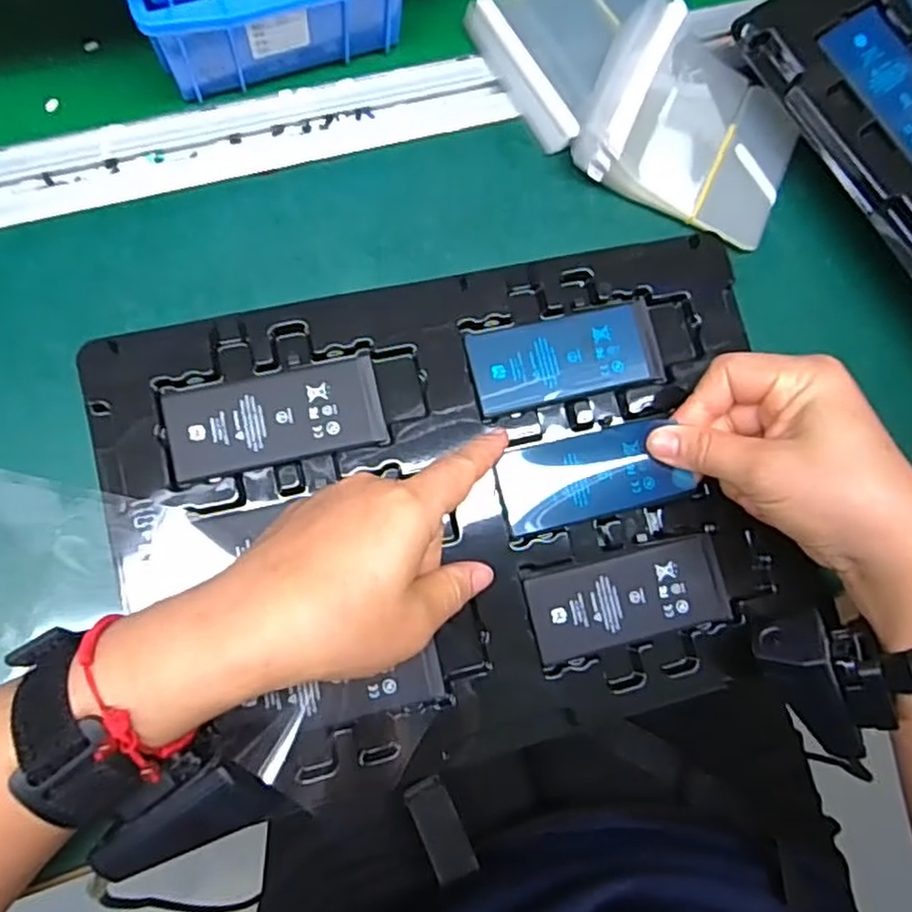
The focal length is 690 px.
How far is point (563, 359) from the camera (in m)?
0.351
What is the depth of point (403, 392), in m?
0.326
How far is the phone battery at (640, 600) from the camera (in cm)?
34.2
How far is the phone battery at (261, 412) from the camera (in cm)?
33.1
